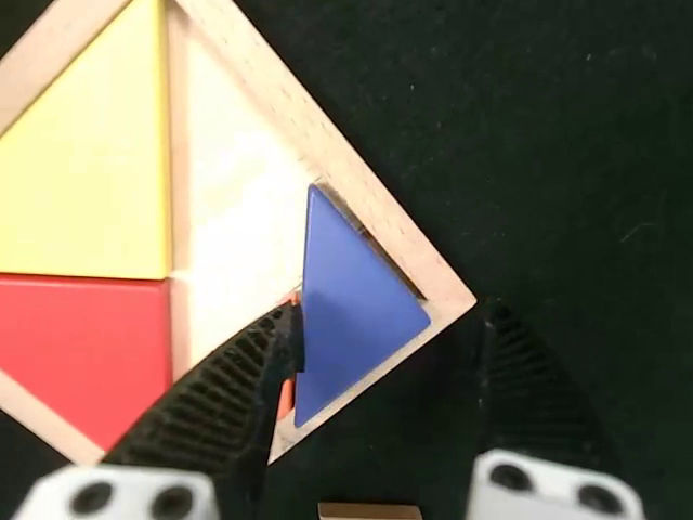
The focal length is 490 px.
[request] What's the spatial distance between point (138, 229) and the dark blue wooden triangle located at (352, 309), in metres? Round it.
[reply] About 0.06 m.
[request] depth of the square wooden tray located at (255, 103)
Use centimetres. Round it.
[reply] About 12 cm.
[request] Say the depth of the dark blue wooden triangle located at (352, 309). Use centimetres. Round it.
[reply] About 13 cm.
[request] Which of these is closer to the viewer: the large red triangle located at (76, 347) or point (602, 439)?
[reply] Point (602, 439).
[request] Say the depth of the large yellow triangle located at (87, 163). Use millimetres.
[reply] About 117 mm.
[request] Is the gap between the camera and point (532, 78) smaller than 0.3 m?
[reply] Yes.
